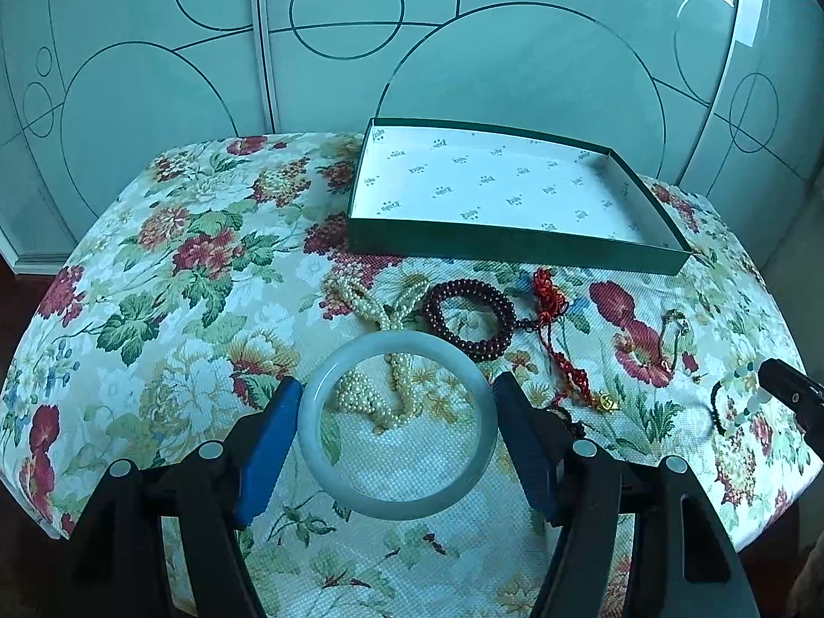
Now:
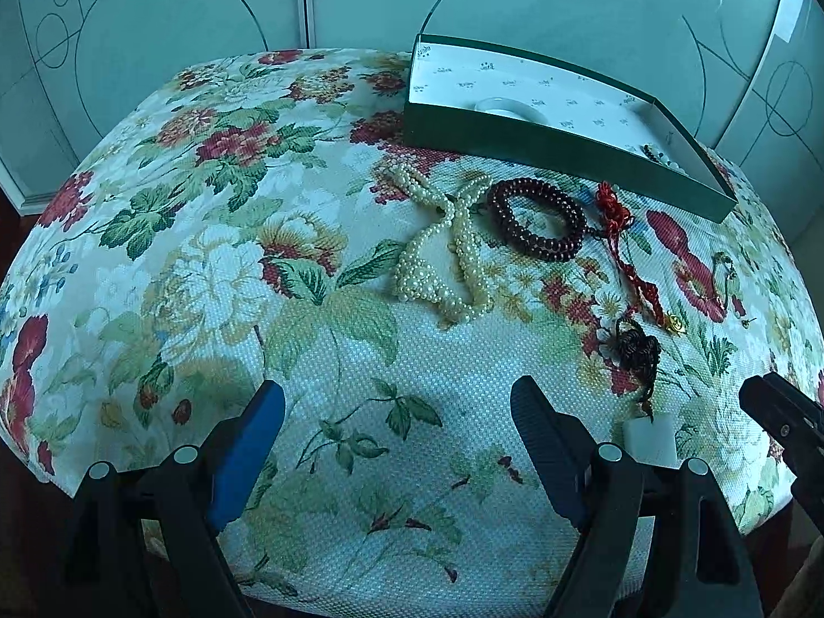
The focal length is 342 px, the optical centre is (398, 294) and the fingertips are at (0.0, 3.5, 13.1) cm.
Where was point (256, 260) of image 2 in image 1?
[228, 375]
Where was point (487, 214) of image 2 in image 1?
[422, 320]
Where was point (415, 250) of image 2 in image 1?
[355, 364]
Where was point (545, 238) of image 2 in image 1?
[472, 341]
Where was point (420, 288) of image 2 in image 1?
[356, 402]
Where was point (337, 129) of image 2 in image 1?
[293, 237]
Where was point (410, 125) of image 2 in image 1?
[354, 236]
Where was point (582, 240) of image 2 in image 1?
[511, 337]
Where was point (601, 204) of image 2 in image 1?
[536, 292]
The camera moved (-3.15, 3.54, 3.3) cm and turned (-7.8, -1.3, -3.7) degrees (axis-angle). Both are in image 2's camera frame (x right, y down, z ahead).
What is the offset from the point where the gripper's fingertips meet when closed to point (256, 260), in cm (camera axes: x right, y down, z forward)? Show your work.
Match in image 1: (228, 375)
Lens distortion: too large to triangulate
Depth ≈ 16.8 cm
Right of the camera ≈ -7.4 cm
Down from the camera ≈ -1.8 cm
From the fingertips = (right, down, depth) − fingertips = (-7.4, -1.8, 16.8) − (0.0, 3.5, 13.1) = (-7.4, -5.3, 3.7) cm
If I closed now, would that point be between the fingertips? no
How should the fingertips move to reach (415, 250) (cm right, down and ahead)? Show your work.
Match in image 1: (355, 364)
Lens distortion: small
Corrected for the turn = (355, 364) rotated by (7.8, 1.3, 3.7) degrees = (361, 314)
Parallax in y = 314 − 250 = 64 px
Pixels from centre = 314 − 294 = 20 px
Depth = (focal length × move down − pixels from centre × move ahead) ÷ parallax = (342 × 3.54 − 20 × 3.3) ÷ 64 = (1210.68 − 66) ÷ 64 = 1144.68 ÷ 64 = 17.9 cm
Right of the camera = (x − centre x) × depth ÷ focal length = (415 − 398) × 17.9 ÷ 342 = 0.9 cm
Down from the camera = (y − centre y) × depth ÷ focal length = (250 − 294) × 17.9 ÷ 342 = -2.3 cm
From the fingertips = (right, down, depth) − fingertips = (0.9, -2.3, 17.9) − (0.0, 3.5, 13.1) = (0.9, -5.8, 4.8) cm
If I closed now, would that point be between the fingertips? no
